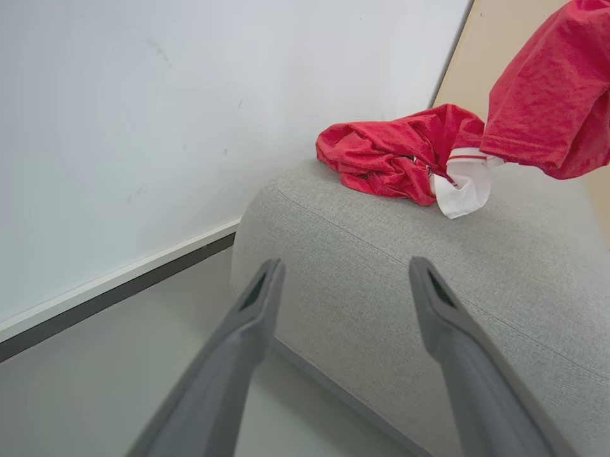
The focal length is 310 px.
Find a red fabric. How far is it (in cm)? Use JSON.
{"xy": [368, 150], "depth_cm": 41.9}
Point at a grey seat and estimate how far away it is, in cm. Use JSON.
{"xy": [518, 254], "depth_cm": 38.7}
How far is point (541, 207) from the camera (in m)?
0.505
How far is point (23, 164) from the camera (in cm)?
36.2
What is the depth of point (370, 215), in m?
0.399
